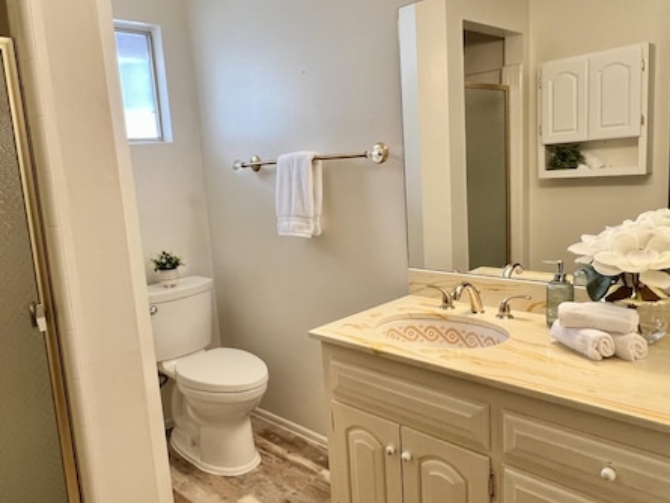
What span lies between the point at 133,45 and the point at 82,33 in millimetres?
1325

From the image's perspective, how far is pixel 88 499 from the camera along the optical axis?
5.50 feet

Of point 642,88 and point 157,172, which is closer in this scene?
point 642,88

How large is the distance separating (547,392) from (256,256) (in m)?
1.83

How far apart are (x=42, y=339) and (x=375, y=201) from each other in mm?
1317

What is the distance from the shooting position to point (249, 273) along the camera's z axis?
2.85 m

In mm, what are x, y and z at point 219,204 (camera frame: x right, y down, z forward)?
(-651, -266, 2932)

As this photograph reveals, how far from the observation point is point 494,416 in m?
1.34

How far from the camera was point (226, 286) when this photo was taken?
3.02 m

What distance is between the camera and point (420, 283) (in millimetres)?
2067

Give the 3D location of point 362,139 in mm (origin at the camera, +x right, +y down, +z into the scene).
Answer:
(108, -460, 2186)

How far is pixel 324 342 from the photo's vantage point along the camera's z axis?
1700 mm

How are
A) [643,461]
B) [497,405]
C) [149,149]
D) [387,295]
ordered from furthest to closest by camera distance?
1. [149,149]
2. [387,295]
3. [497,405]
4. [643,461]

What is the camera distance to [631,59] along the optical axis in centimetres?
153

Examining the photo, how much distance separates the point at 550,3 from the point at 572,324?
3.17 feet

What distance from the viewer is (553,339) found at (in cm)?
151

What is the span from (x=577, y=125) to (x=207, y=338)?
199 centimetres

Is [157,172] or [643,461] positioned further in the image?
[157,172]

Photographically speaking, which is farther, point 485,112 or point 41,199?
point 485,112

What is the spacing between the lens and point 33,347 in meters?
1.59

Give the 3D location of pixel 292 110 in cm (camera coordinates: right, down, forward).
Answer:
(-20, -65, 243)

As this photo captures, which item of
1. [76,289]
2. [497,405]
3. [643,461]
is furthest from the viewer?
[76,289]

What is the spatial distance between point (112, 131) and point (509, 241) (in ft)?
4.44
